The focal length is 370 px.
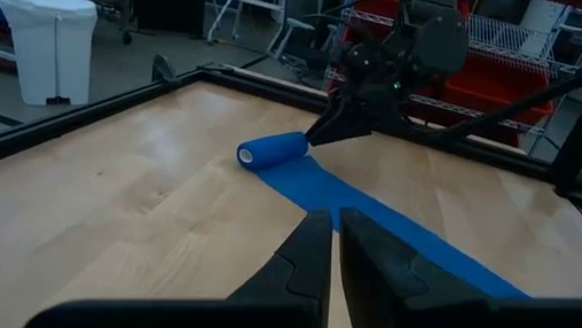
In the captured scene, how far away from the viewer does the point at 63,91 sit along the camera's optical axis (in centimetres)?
225.9

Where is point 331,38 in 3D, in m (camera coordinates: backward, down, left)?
(-3.064, -1.045, -0.340)

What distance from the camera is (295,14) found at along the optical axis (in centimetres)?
310.6

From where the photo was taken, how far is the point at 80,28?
2105 mm

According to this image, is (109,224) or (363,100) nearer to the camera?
(109,224)

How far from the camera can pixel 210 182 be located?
1.411 feet

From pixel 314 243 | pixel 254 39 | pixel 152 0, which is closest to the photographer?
pixel 314 243

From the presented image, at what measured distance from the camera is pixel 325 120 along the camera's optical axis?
0.521m

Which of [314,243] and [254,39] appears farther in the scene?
[254,39]

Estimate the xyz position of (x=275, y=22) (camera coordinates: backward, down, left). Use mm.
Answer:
(-4853, -1862, 201)

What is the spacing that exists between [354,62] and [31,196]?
38.1cm

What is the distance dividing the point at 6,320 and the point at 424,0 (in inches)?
21.59

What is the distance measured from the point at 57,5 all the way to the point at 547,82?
2629 mm

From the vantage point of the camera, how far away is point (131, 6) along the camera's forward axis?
12.690 ft

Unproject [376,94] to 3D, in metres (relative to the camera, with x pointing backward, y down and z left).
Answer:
(-0.442, -0.083, -0.103)

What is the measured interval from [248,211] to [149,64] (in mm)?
3281

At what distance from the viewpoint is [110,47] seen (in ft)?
11.421

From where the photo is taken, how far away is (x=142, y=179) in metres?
0.406

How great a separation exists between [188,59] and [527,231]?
3.708 metres

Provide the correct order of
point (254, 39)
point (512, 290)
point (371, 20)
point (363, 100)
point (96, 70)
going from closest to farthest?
point (512, 290) < point (363, 100) < point (371, 20) < point (96, 70) < point (254, 39)

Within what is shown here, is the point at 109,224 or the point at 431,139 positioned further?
the point at 431,139

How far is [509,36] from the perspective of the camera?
6.769 ft

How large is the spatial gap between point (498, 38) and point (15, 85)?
296.6cm
